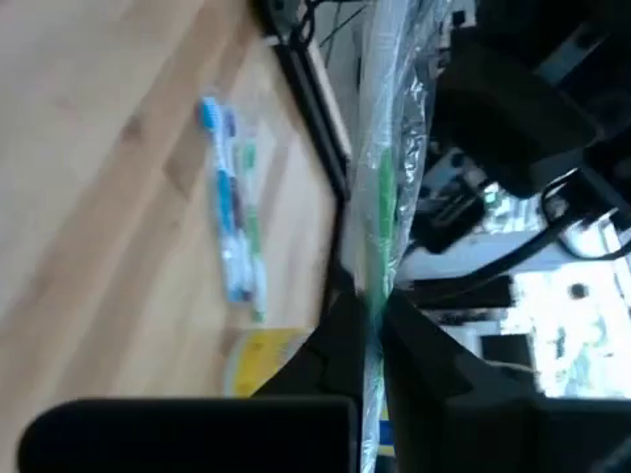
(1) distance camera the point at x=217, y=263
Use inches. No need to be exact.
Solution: 15
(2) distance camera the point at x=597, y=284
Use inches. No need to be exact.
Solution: 153
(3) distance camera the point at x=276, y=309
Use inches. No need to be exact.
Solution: 20
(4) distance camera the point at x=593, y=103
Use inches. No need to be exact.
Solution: 7
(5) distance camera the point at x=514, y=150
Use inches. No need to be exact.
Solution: 6
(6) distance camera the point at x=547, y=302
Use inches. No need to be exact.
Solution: 159
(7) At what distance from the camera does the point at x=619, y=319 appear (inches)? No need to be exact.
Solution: 145
